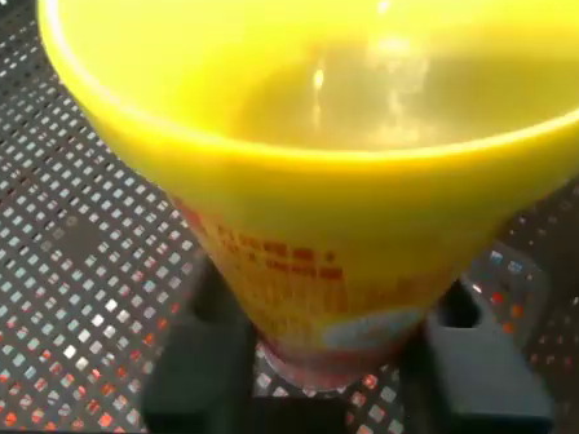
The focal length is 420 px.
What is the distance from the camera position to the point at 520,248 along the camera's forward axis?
0.810 feet

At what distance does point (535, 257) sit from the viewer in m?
0.24

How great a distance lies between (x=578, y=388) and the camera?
176mm

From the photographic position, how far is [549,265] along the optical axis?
23.6cm

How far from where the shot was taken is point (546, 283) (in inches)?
9.27

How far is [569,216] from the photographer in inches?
9.08
